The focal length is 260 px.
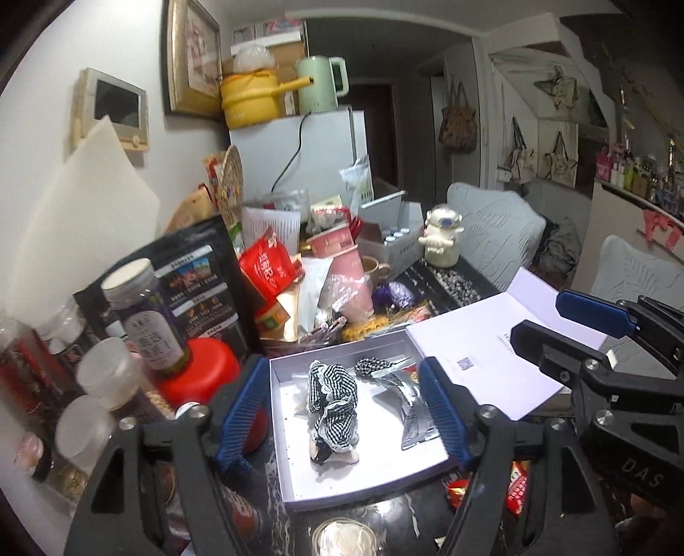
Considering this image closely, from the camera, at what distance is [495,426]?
0.066m

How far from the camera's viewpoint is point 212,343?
27.7cm

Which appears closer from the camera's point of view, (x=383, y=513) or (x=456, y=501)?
(x=456, y=501)

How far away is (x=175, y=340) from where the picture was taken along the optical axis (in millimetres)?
225

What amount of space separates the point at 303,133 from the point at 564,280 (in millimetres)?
1936

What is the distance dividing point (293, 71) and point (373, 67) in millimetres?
2510

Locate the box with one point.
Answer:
(364, 483)

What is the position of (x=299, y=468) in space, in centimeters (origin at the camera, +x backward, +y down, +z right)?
(-27.8, 22.9, -5.3)

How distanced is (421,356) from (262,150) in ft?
2.862

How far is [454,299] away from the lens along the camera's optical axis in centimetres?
55.9

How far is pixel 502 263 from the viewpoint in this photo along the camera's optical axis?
590 millimetres

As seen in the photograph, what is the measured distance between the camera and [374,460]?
0.919ft

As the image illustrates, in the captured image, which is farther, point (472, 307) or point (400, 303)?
point (400, 303)

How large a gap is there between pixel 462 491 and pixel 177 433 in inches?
11.44

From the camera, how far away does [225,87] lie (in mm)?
669

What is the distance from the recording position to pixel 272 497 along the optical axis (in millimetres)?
244

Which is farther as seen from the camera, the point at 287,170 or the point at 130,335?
the point at 287,170

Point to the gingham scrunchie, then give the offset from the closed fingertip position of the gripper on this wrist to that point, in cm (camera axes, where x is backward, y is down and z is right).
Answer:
(334,398), offset (-16.2, 9.4, -0.7)

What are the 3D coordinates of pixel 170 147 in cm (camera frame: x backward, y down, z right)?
(-51.4, -37.7, -45.3)
